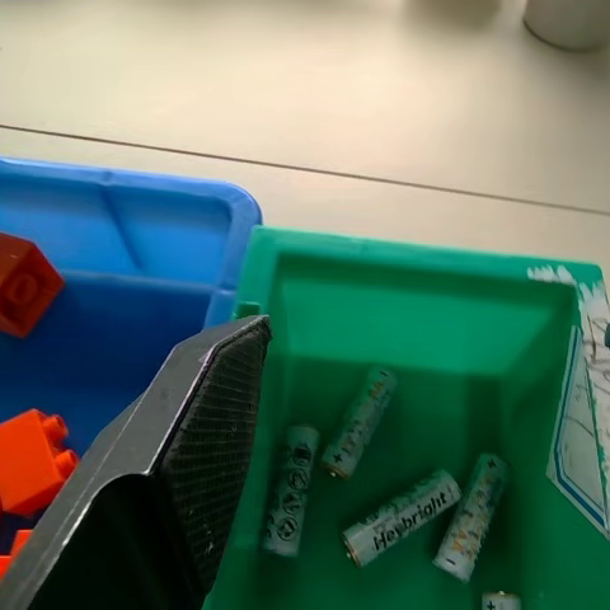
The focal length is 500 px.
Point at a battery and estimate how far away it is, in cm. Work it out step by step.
Position in the image: (437, 492)
Edges: (349, 552), (454, 481)
Apparent span = sqrt((454 - 349)^2 + (552 - 481)^2) = 127 px
Actual span: about 4.7 cm
Distance = focal length * actual span / apparent span = 500 * 4.7 / 127 = 18.5 cm
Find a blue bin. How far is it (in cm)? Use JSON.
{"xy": [146, 248], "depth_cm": 21.6}
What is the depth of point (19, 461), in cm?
17.9
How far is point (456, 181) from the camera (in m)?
0.30
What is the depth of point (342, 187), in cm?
28.3
